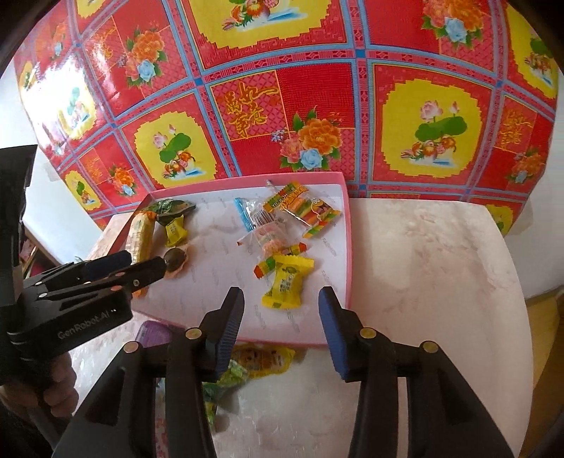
- Tell me if the brown snack at (176,261) is farther away than the marble table at (423,282).
A: No
B: Yes
- B: Yes
- how far away is the yellow candy at (287,283) from the camera in this shot
A: 0.317 meters
B: 0.446 meters
C: 0.161 meters
D: 0.226 meters
- C: 0.161 meters
- Checking: how far is the point at (317,212) from my camera right now?
A: 0.109 meters
B: 0.199 meters
- B: 0.199 meters
- Is the point at (235,109) or the point at (385,198) the nearer one?
A: the point at (385,198)
B: the point at (235,109)
- B: the point at (235,109)
